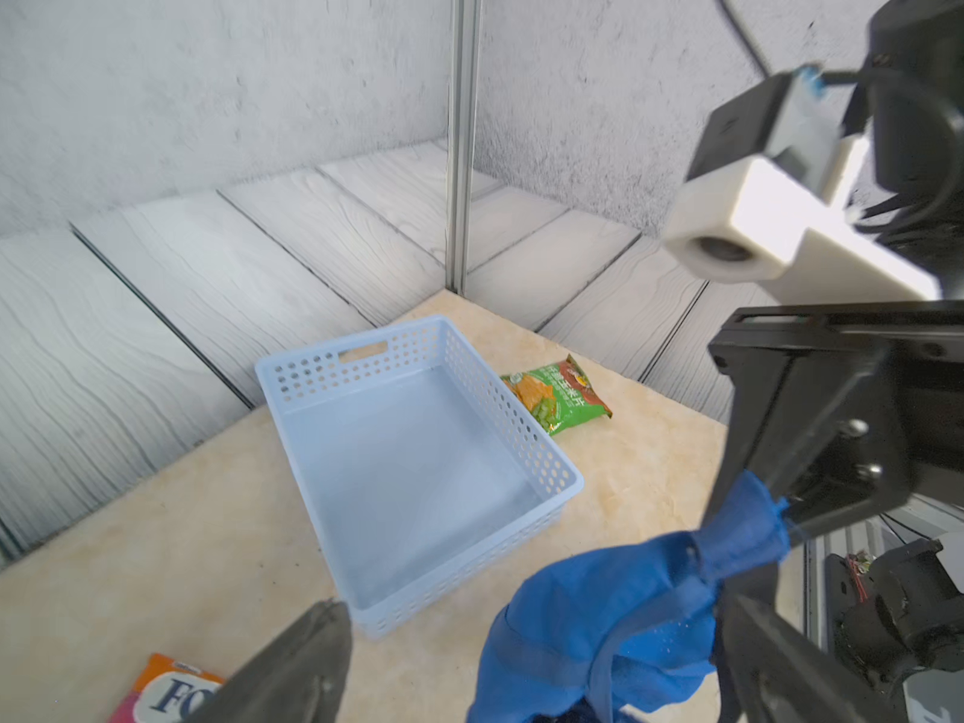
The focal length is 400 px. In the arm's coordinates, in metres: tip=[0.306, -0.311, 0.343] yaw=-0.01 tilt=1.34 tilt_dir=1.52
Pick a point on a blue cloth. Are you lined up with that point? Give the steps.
Blue cloth: at (602, 631)
Where the gripper would land if lowered straight down: below the image
Gap right in the image ≈ 0.034 m
Gap up in the image ≈ 0.013 m
Image right, in the arm's axes = (cos(yaw), sin(yaw)) = (cos(-0.01), sin(-0.01)) = (1.000, -0.010)
Image up, in the arm's axes = (-sin(yaw), cos(yaw)) = (0.010, 1.000)
Move = gap right * image right + gap up * image up = 0.034 * (1.000, -0.010) + 0.013 * (0.010, 1.000) = (0.034, 0.013) m
New position = tip + move = (0.306, -0.311) + (0.034, 0.013) = (0.340, -0.298) m
Distance to move = sqrt(0.034^2 + 0.013^2) = 0.036 m
Lined up (within 0.02 m)? 0.036 >= 0.02, so no
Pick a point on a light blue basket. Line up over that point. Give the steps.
Light blue basket: at (434, 475)
Where the gripper would land if lowered straight down: below the image
Gap right in the image ≈ -0.061 m
Gap up in the image ≈ 0.264 m
Image right, in the arm's axes = (cos(yaw), sin(yaw)) = (cos(-0.01), sin(-0.01)) = (1.000, -0.010)
Image up, in the arm's axes = (-sin(yaw), cos(yaw)) = (0.010, 1.000)
Move = gap right * image right + gap up * image up = -0.061 * (1.000, -0.010) + 0.264 * (0.010, 1.000) = (-0.058, 0.265) m
New position = tip + move = (0.306, -0.311) + (-0.058, 0.265) = (0.248, -0.046) m
Distance to move = sqrt((-0.058)^2 + 0.265^2) = 0.271 m
Lined up to begin with (within 0.02 m)? 0.271 >= 0.02, so no
